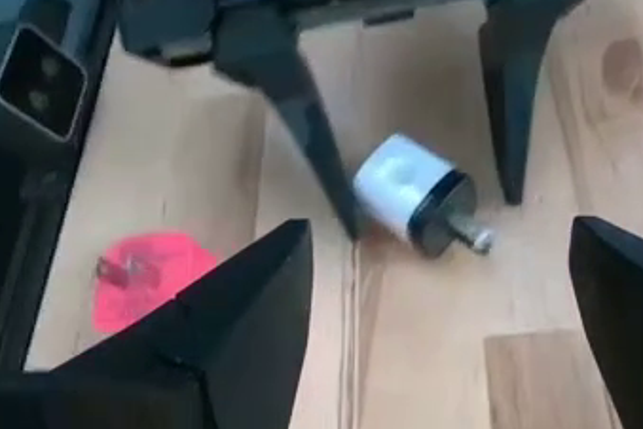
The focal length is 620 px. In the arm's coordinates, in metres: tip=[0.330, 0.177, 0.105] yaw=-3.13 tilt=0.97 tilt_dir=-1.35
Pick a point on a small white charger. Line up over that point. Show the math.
Small white charger: pixel (414, 192)
Spot straight below the gripper: (529, 373)
Offset right in the image ≈ -0.029 m
Offset up in the image ≈ 0.053 m
Image right, in the arm's axes = (cos(yaw), sin(yaw)) = (cos(-3.13), sin(-3.13)) = (-1.000, -0.012)
Image up, in the arm's axes = (-sin(yaw), cos(yaw)) = (0.012, -1.000)
Move = offset right · image right + offset up · image up = -0.029 · (-1.000, -0.012) + 0.053 · (0.012, -1.000) = (0.030, -0.053) m
Target = tip + move = (0.330, 0.177) + (0.030, -0.053) = (0.360, 0.124) m
Length of the move = √(0.030² + (-0.053)²) = 0.061 m
Already lined up (within 0.02 m)? 0.061 ≥ 0.02, so no
